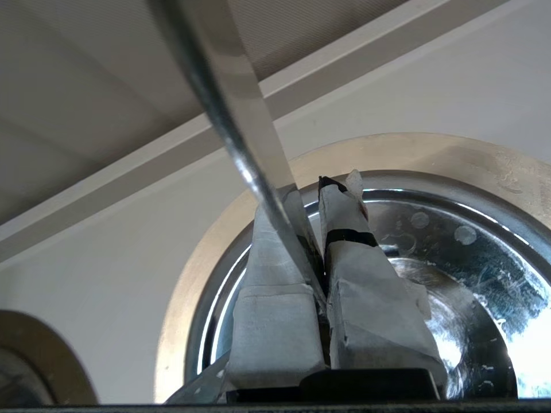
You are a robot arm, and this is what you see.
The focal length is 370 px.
Operator: How much distance lies between pixel (x=143, y=389) and pixel (x=102, y=327), point to point (cm)?
Robot: about 6.5 centimetres
Operator: Okay, how far behind pixel (x=522, y=189) does pixel (x=143, y=389) sit (cm)?
Robot: about 6.7 centimetres
Operator: Estimate the camera's range to pixel (x=330, y=88). (Unit: cm)
Robot: about 27.4 centimetres
Operator: Work out how far pixel (x=502, y=210) is from the camera's viewpoint. (Unit: cm)
Robot: about 20.5 centimetres
